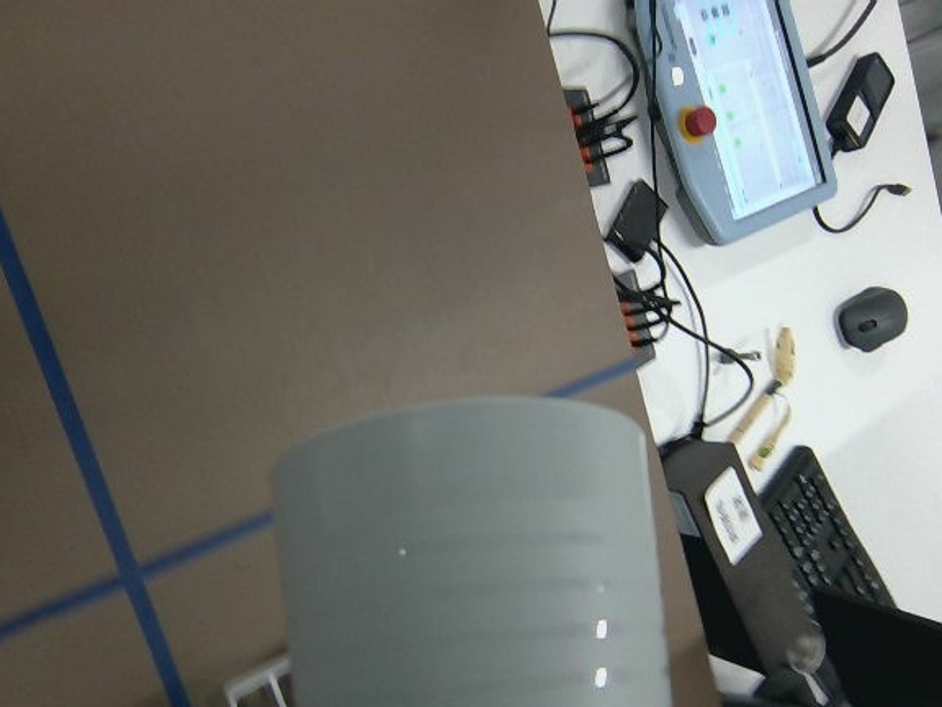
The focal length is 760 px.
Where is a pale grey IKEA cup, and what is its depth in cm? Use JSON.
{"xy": [468, 540], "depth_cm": 10.4}
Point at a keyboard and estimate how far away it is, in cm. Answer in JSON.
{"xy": [798, 499], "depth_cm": 83.7}
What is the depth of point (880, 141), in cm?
94.4
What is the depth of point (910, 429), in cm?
97.7
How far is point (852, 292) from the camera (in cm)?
91.6
